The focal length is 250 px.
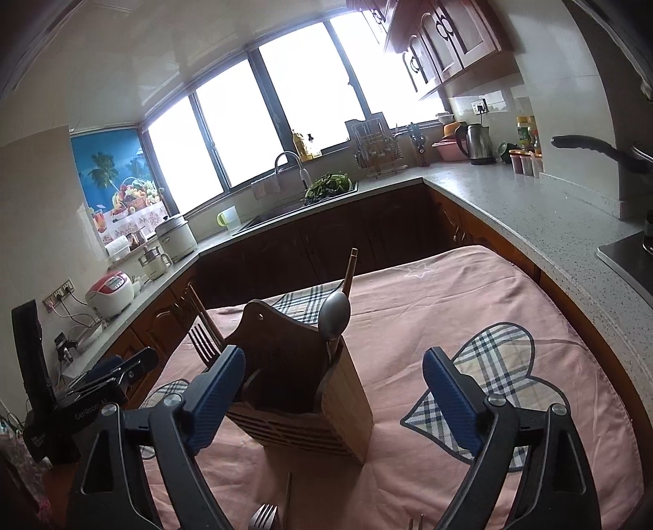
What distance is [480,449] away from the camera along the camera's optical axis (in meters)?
0.05

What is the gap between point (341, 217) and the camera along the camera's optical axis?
1.28 metres

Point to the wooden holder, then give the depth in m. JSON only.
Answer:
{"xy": [323, 408], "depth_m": 0.156}

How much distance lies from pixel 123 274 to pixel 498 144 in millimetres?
2125

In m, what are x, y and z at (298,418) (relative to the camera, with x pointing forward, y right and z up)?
(0.171, -0.025, -0.107)

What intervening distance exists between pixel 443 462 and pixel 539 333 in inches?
7.91

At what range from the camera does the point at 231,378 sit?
9.6 centimetres

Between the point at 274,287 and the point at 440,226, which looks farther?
the point at 274,287

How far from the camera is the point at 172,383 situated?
1.363ft

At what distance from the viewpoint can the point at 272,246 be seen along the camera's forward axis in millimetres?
1423

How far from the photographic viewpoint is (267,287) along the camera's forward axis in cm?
154.7

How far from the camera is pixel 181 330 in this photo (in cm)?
116.9

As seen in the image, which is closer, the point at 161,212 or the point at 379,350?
the point at 379,350

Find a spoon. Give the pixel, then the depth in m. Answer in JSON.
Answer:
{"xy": [335, 314], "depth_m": 0.176}

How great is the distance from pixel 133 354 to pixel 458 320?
3.983 feet

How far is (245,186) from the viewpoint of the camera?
1756mm

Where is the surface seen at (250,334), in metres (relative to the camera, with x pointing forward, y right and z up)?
(0.226, -0.077, -0.052)

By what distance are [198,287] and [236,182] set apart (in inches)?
40.22

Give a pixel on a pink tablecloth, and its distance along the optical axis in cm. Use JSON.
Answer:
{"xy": [469, 294], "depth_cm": 36.6}

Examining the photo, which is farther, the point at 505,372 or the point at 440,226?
the point at 440,226
